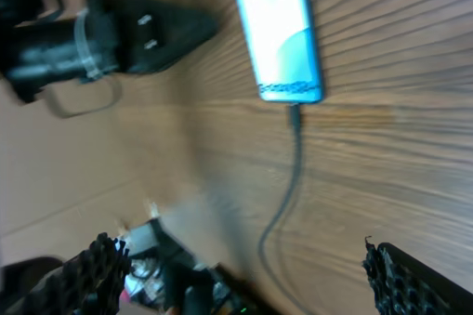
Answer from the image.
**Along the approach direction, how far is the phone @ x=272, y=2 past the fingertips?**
~18.4 centimeters

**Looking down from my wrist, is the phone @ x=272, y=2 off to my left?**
Nope

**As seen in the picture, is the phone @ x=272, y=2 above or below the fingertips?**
Above

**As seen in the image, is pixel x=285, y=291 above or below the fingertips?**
Below

